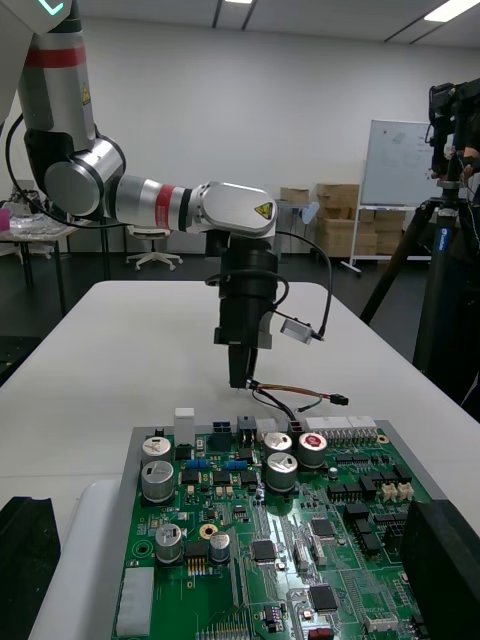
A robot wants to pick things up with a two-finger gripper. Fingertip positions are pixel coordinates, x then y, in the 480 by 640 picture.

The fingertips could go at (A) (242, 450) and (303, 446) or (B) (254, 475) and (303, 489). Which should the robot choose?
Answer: B

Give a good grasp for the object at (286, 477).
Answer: [[257, 438], [296, 503]]

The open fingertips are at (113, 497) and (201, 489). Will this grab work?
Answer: Yes

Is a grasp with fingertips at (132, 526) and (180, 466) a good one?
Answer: No

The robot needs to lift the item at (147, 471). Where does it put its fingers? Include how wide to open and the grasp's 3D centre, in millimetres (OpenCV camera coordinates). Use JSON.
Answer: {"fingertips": [[123, 492], [192, 483]], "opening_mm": 39, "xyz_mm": [-43, 95, 223]}

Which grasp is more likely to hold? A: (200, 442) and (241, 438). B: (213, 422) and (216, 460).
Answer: B

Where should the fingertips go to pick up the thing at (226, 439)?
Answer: [[214, 417], [234, 466]]

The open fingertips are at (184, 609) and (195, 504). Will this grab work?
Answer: Yes

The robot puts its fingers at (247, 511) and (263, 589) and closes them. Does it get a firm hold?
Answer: No

